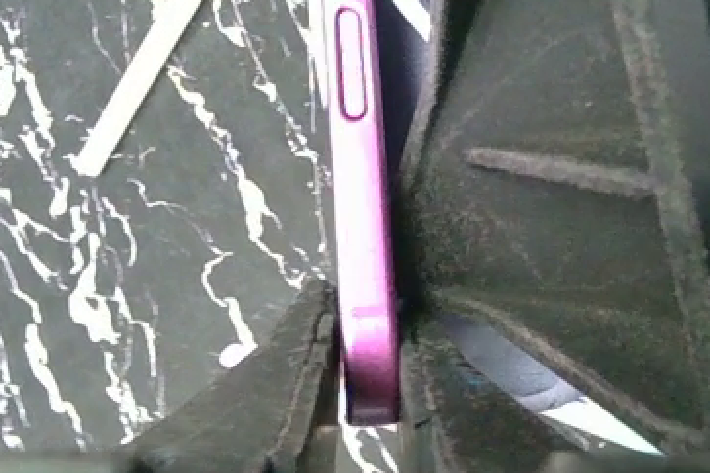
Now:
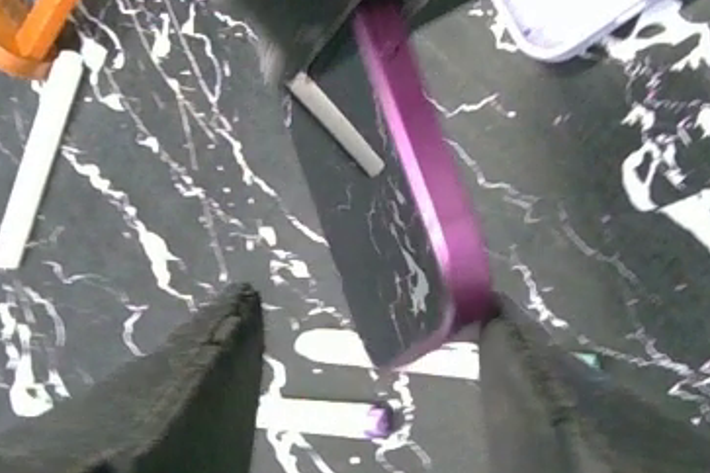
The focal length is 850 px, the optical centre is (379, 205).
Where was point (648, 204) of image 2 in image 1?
out of view
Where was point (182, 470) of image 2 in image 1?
on the gripper
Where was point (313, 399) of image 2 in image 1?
hidden
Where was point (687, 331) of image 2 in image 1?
out of view
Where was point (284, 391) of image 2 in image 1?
hidden
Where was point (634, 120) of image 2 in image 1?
out of view
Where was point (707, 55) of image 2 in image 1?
out of view
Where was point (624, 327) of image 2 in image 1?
out of view
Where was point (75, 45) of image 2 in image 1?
out of view
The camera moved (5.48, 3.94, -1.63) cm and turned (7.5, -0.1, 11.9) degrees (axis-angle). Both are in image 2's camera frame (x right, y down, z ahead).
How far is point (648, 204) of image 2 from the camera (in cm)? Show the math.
Match in image 1: out of view, so can't triangulate
Depth by eye ~ 28.3 cm
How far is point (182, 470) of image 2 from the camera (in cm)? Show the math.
Match in image 1: it moves with the camera, so can't triangulate
Depth by eye ~ 9.1 cm
